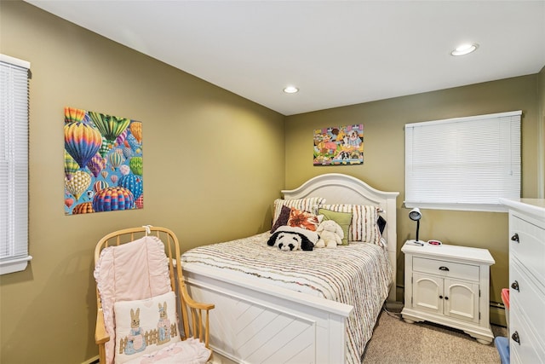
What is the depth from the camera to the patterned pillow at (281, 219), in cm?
305.5
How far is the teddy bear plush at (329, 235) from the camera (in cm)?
274.8
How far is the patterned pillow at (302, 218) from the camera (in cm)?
287.3
